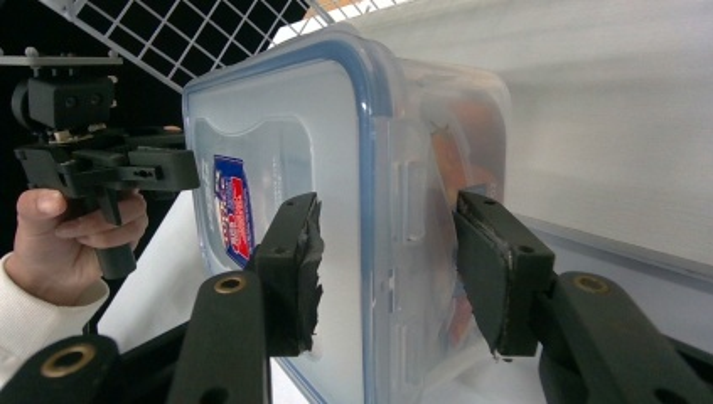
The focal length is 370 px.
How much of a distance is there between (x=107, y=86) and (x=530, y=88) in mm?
287

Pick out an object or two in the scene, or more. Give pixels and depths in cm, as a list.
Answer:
- container (337, 169): 9.6 cm

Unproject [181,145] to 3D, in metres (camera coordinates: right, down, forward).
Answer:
(-0.129, -0.042, 0.269)

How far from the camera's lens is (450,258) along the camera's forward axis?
0.103 meters

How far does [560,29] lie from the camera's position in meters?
0.186

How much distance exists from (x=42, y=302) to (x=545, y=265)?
0.376 meters

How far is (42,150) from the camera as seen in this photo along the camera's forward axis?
0.730ft

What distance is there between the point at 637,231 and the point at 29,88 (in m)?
0.343

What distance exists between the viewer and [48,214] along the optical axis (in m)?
0.232

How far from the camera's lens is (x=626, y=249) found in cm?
13.0

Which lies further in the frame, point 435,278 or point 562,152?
point 562,152

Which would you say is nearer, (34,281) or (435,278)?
(435,278)

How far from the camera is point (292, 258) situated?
0.070 m

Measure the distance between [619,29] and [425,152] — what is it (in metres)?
0.142

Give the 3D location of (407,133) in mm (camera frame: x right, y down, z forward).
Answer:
(11, -15, 81)

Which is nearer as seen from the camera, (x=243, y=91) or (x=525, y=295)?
(x=525, y=295)

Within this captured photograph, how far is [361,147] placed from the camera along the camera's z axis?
0.269 feet

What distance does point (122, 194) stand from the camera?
264mm
